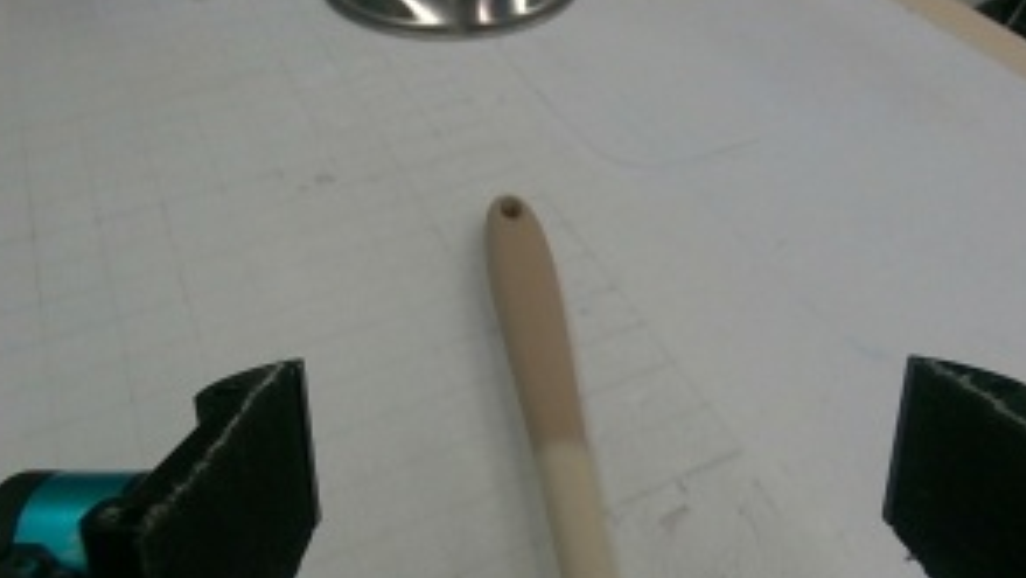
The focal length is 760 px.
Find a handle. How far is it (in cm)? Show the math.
Pixel: (551, 376)
Endpoints: (544, 504), (599, 492)
Size in the image = √((599 − 544)² + (504 − 492)²) = 56 px
True size ≈ 1.6 cm
Distance from the camera = focal length × true size ÷ size in the image = 760 × 1.6 ÷ 56 = 21.7 cm
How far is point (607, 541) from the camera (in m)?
0.210
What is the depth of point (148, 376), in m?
0.247
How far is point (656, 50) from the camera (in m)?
0.386
